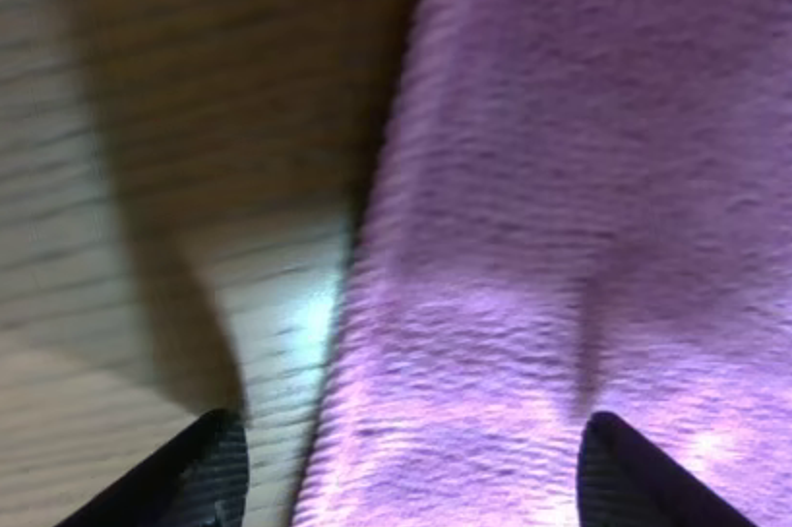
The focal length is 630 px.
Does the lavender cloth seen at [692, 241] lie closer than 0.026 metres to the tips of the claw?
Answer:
No.
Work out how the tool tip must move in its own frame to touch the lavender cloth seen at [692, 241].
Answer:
0.041 metres right / 0.030 metres up / 0.008 metres forward.
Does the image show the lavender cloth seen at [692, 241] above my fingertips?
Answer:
Yes.
